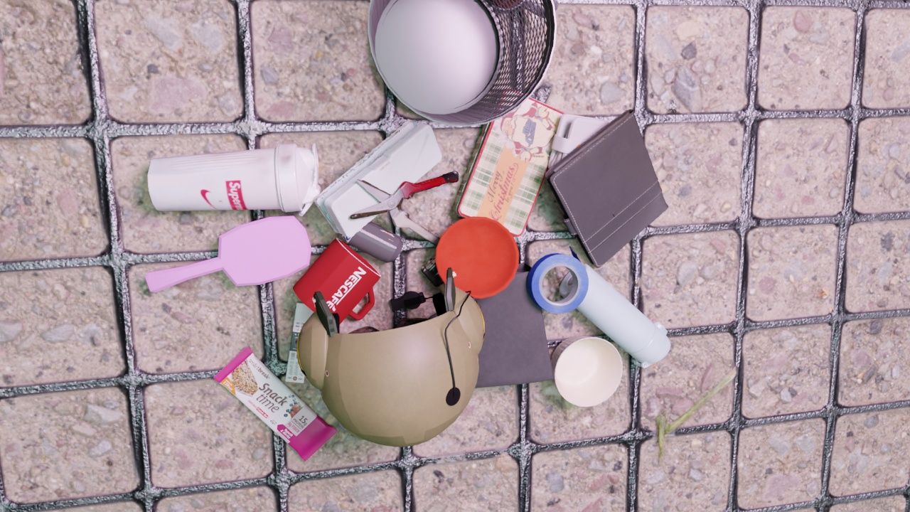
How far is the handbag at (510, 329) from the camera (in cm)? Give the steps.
Edge pixels: (518, 271), (518, 384)
Physical size across the view ≈ 17.6 cm
Apparent size = 384 − 271 = 113 px
Focal length ≈ 650 px
Depth = focal length × physical size / apparent size = 650 × 17.6 / 113 = 101.2 cm
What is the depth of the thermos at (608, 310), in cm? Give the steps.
Edge pixels: (567, 274), (662, 359)
Physical size across the view ≈ 20.7 cm
Apparent size = √((662 − 567)² + (359 − 274)²) = 127 px
Depth = focal length × physical size / apparent size = 650 × 20.7 / 127 = 105.9 cm
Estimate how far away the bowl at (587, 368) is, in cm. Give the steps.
Edge pixels: (553, 371), (623, 371)
Physical size across the view ≈ 11.4 cm
Apparent size = 623 − 553 = 70 px
Depth = focal length × physical size / apparent size = 650 × 11.4 / 70 = 105.9 cm
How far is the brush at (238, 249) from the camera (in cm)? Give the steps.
Edge pixels: (147, 284), (309, 237)
Physical size across the view ≈ 24.2 cm
Apparent size = √((309 − 147)² + (284 − 237)²) = 169 px
Depth = focal length × physical size / apparent size = 650 × 24.2 / 169 = 93.1 cm
